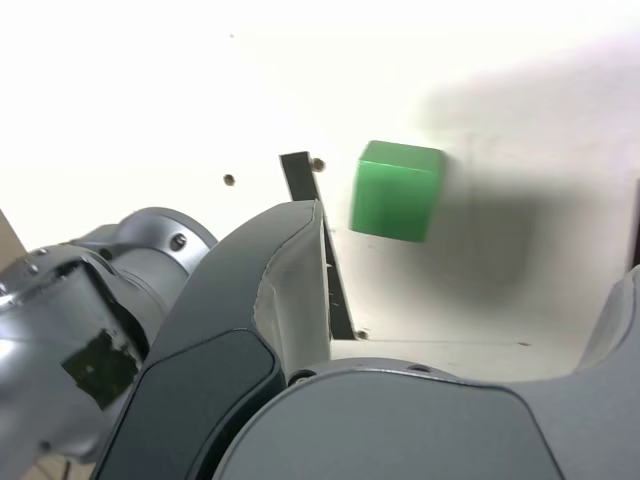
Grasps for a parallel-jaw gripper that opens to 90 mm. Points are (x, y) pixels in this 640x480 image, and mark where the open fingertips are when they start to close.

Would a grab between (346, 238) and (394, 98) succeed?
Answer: Yes

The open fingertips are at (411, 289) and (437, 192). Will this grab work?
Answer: No

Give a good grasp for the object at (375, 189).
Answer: [[342, 175], [454, 190]]

